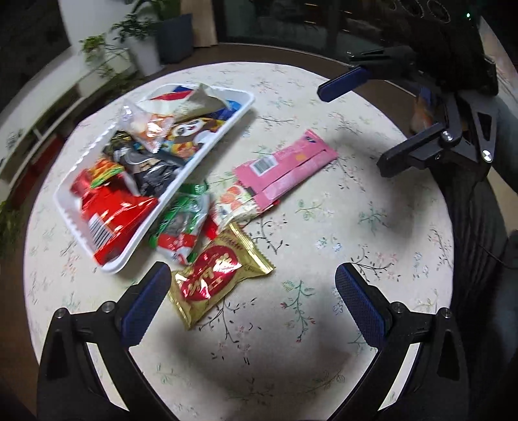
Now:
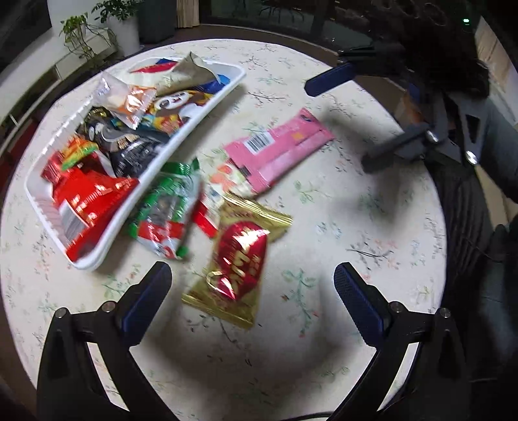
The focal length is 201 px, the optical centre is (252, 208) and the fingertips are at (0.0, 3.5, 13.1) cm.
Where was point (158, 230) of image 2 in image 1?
[174, 241]
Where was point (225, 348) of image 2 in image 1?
[227, 347]
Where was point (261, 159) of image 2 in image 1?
[265, 180]
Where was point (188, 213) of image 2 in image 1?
[198, 227]
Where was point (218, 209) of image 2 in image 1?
[226, 226]
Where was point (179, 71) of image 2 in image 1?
[193, 100]
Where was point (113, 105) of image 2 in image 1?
[135, 131]
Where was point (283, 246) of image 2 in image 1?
[283, 258]
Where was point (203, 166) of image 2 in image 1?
[216, 187]
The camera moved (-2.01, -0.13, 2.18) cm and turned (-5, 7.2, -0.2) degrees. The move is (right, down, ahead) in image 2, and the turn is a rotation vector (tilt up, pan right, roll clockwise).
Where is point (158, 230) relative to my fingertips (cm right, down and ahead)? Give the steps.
Match in image 1: (174, 241)
Lens distortion: too large to triangulate
Depth ≈ 14.3 cm
Right of the camera ≈ -7.3 cm
Down from the camera ≈ 1.7 cm
From the fingertips = (right, down, depth) - fingertips = (-7.3, 1.7, 14.3) - (0.0, 3.5, 13.1) = (-7.3, -1.8, 1.2) cm
Would closing now pinch that exact spot? no
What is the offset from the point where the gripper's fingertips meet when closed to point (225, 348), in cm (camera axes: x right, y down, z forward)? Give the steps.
Match in image 1: (227, 347)
Lens distortion: large, but it mostly cancels out here
Without the rotation = (227, 347) rotated by (5, -7.2, 0.2) degrees = (202, 325)
Disparity in x = 202 - 225 = -23 px
Pixels from centre = 202 - 252 = -50 px
Depth = (focal length × move right - pixels from centre × move ahead) / disparity = (201 × (-2.01) - (-50) × 2.18) / (-23) = (-404.01 - (-109)) / (-23) = -295.01 / (-23) = 12.8 cm
Right of the camera ≈ -2.1 cm
Down from the camera ≈ 10.9 cm
From the fingertips = (right, down, depth) - fingertips = (-2.1, 10.9, 12.8) - (0.0, 3.5, 13.1) = (-2.1, 7.4, -0.3) cm
Would closing now pinch that exact spot? no
